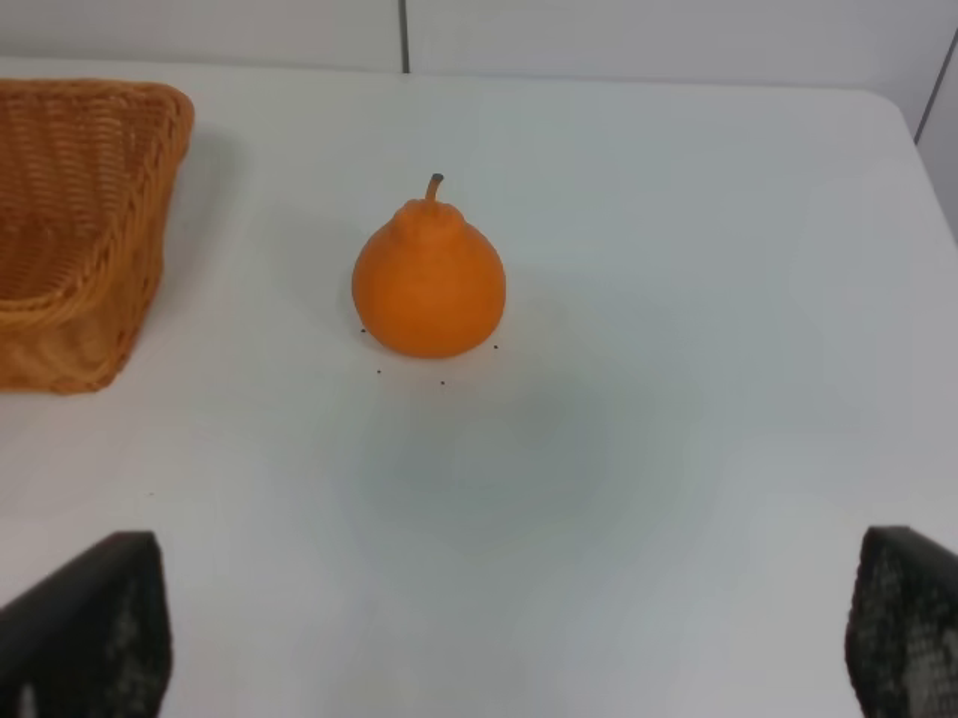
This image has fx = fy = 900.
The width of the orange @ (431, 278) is 83 millimeters.
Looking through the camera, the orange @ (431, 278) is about 460 millimeters away.
